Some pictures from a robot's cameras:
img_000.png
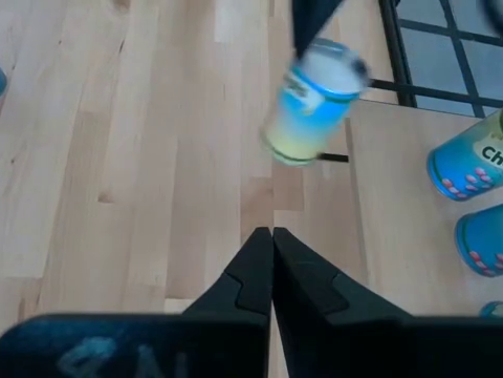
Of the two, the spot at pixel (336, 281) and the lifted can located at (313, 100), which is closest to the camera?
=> spot at pixel (336, 281)
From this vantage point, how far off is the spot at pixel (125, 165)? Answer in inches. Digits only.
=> 17.8
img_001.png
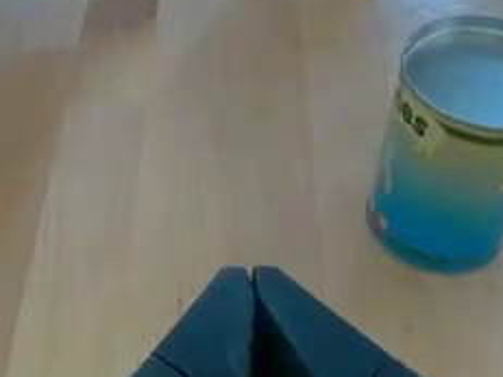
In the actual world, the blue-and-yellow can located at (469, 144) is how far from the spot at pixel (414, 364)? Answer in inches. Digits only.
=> 3.9
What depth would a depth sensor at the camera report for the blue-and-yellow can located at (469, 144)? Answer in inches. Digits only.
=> 10.8
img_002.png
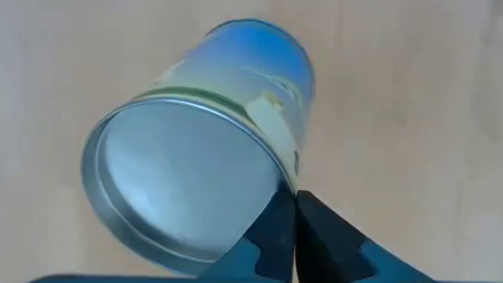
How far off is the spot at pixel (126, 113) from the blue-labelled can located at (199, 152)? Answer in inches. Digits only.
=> 1.0
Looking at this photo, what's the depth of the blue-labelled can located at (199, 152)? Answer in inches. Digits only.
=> 4.5
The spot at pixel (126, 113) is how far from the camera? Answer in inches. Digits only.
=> 4.4
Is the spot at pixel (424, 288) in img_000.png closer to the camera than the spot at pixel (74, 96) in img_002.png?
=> no
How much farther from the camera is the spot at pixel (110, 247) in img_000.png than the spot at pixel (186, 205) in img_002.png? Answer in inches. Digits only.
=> 11.3
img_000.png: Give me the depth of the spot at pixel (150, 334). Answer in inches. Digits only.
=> 1.3
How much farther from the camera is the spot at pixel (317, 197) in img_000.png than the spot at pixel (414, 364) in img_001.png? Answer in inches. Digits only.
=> 7.9
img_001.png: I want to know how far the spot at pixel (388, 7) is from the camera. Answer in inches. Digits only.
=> 18.5
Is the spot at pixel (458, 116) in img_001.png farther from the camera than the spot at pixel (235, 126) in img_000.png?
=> no
